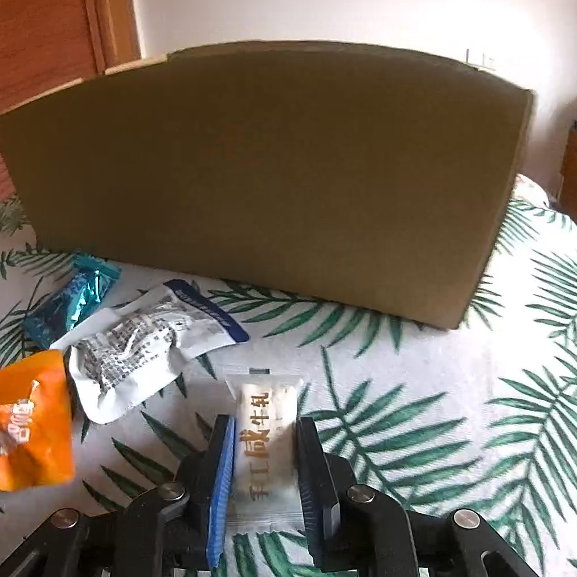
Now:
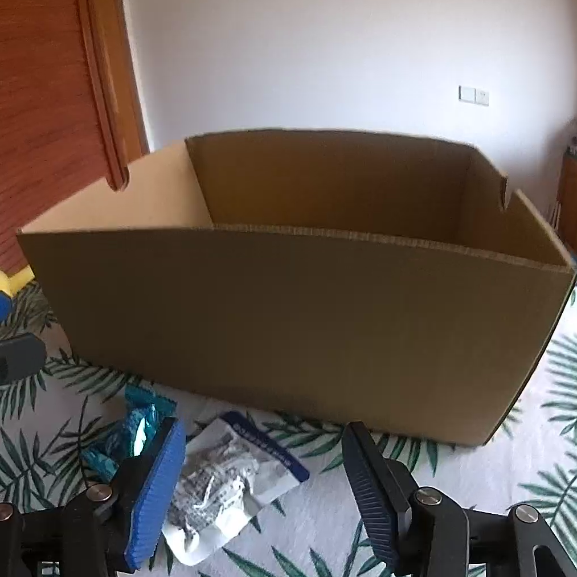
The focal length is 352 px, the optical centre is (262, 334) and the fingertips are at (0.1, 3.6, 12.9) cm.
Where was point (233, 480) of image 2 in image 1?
[160, 331]
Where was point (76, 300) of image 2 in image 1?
[41, 173]
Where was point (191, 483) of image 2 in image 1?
[115, 334]
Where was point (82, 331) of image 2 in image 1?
[44, 210]
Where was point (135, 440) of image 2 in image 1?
[74, 303]
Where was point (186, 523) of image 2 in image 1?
[102, 376]
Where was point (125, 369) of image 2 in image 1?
[83, 250]
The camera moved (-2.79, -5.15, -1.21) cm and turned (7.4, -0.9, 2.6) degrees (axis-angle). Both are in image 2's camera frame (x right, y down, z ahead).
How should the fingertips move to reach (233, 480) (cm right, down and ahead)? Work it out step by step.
Match in image 1: (160, 331)
Lens distortion: too large to triangulate
Depth: about 16.2 cm
Right of the camera: about -1.4 cm
Down from the camera: about 7.2 cm
From the fingertips = (right, down, depth) - fingertips = (-1.4, 7.2, 16.2) - (0.1, 3.6, 12.9) = (-1.5, 3.6, 3.3) cm
Between the fingers? no
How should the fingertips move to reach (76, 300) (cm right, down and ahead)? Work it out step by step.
Match in image 1: (41, 173)
Lens distortion: too large to triangulate
Depth: about 20.1 cm
Right of the camera: about -11.9 cm
Down from the camera: about -2.2 cm
From the fingertips = (right, down, depth) - fingertips = (-11.9, -2.2, 20.1) - (0.1, 3.6, 12.9) = (-12.0, -5.8, 7.2) cm
Between the fingers? no
